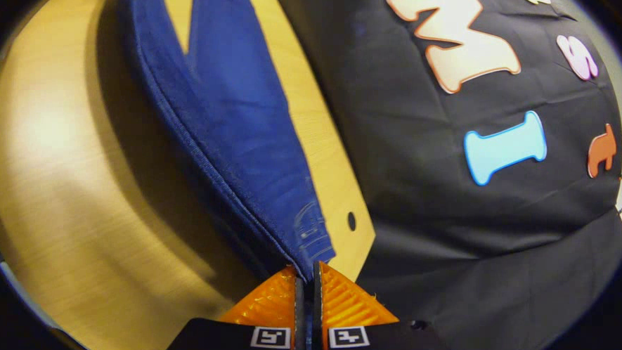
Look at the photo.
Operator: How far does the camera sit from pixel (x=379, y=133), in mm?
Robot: 601 millimetres
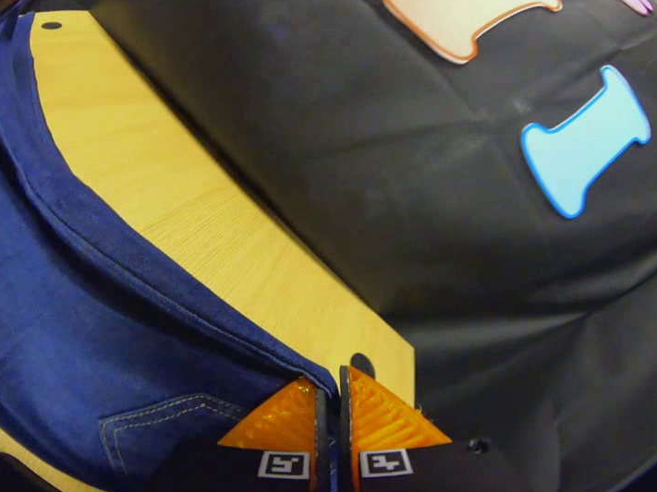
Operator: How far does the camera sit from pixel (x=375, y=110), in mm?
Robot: 301 millimetres
